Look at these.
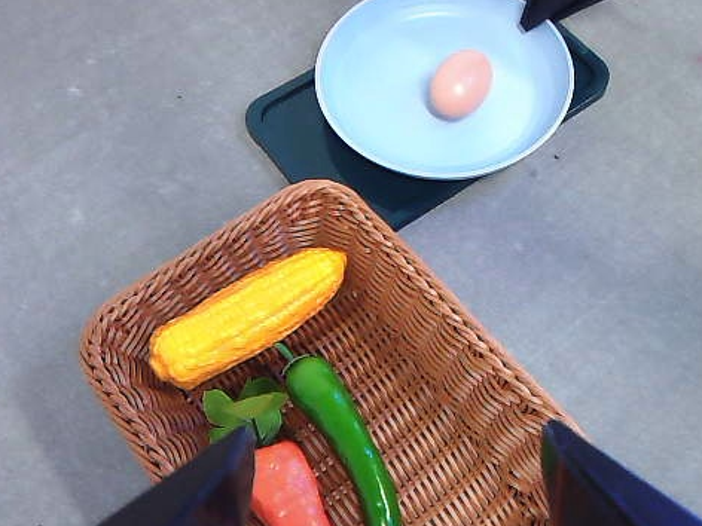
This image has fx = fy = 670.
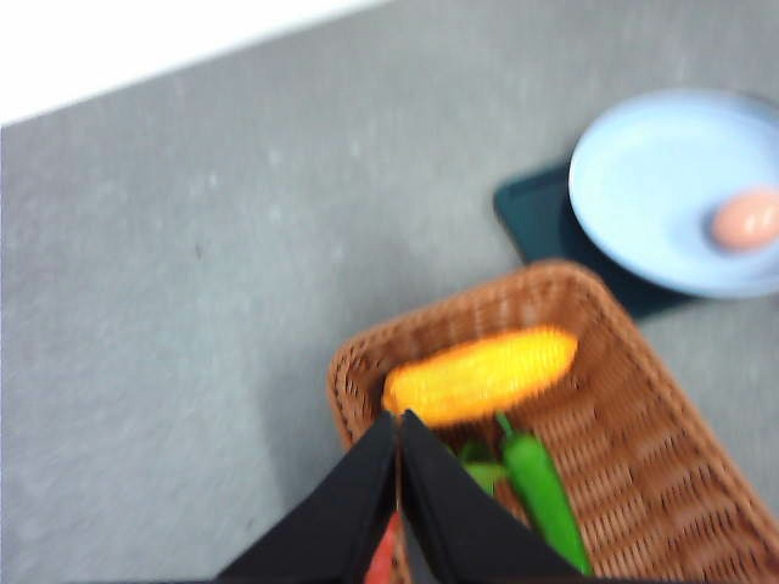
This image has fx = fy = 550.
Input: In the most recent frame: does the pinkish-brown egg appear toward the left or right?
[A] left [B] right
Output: [B]
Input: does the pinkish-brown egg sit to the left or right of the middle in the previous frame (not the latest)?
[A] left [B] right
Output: [B]
